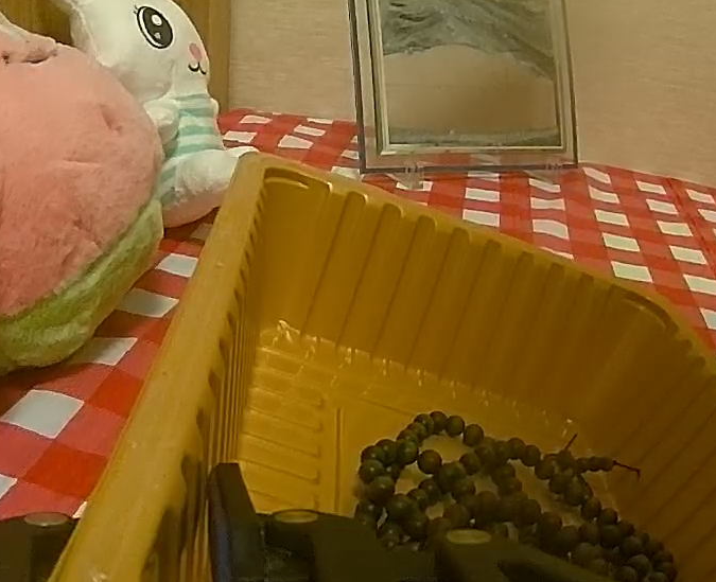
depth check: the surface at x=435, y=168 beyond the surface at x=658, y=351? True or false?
True.

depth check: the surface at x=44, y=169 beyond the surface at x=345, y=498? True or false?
True.

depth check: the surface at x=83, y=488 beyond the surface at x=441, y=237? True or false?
False.

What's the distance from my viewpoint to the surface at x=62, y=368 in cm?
33.0 cm.

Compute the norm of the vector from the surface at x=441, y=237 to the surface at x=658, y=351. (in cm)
10.2 cm.

